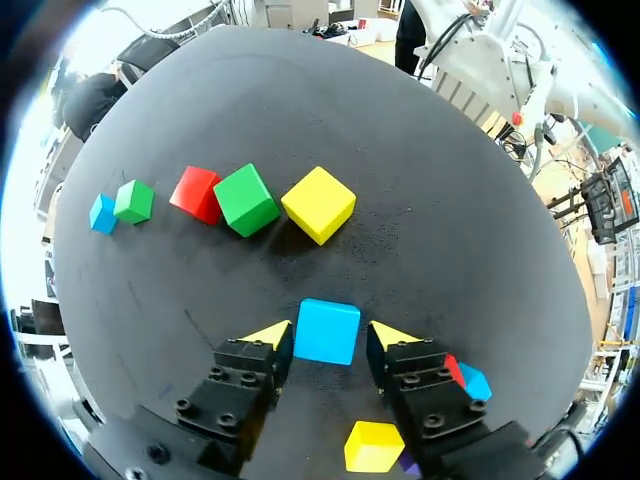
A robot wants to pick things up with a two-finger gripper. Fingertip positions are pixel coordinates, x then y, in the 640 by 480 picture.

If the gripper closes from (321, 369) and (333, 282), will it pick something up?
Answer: Yes

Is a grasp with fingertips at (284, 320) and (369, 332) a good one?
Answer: Yes

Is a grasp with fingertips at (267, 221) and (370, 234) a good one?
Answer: No

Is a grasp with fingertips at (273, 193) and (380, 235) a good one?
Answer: No

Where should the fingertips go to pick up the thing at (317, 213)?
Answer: [[283, 261], [359, 176]]

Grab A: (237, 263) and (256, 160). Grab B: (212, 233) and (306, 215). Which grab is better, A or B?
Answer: A

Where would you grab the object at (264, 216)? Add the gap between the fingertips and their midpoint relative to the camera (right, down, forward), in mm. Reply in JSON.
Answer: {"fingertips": [[226, 226], [281, 188]], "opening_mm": 47, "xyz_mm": [-52, -25, 136]}

